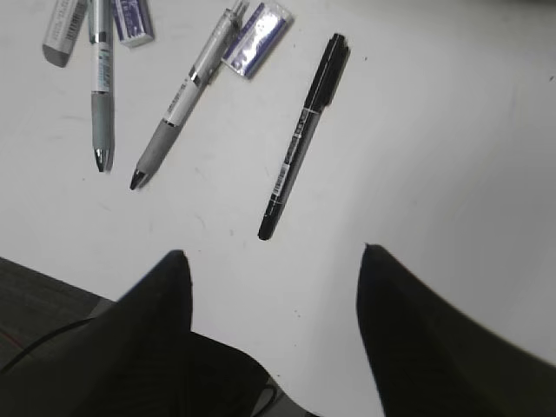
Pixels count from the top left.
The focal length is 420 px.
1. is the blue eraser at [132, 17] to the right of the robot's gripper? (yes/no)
no
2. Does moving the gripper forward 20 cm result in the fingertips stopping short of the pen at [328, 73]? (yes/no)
no
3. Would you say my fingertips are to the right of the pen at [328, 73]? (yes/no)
no
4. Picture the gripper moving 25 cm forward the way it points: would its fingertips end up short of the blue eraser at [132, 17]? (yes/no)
no
